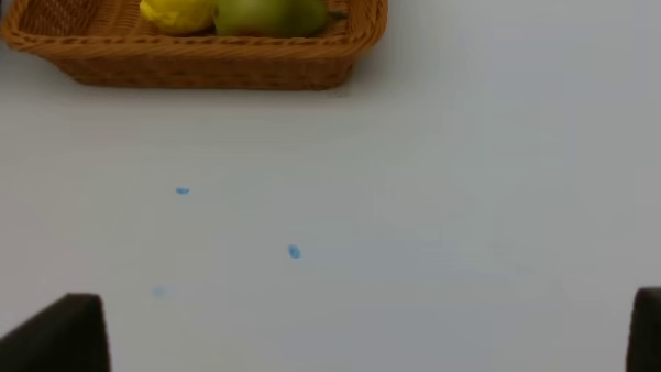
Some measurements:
Question: Do you see a pear anywhere? Format: JSON
Answer: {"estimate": true}

Question: Do you have the orange basket in sight? Format: JSON
Answer: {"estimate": true}

